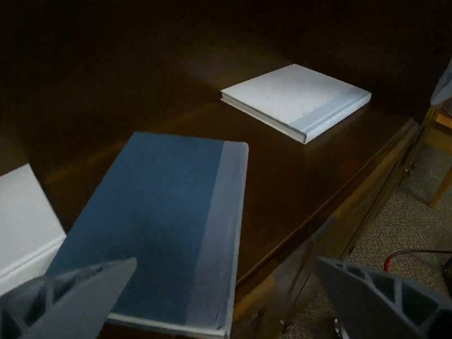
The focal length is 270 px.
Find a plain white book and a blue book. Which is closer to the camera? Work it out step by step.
Plain white book: pixel (294, 98), depth ≈ 48.3 cm
Blue book: pixel (166, 207), depth ≈ 27.5 cm
Depths: 27.5 < 48.3
Closer: blue book
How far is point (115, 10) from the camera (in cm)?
30.2
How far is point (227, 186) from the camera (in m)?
0.303
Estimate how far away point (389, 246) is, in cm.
117.6
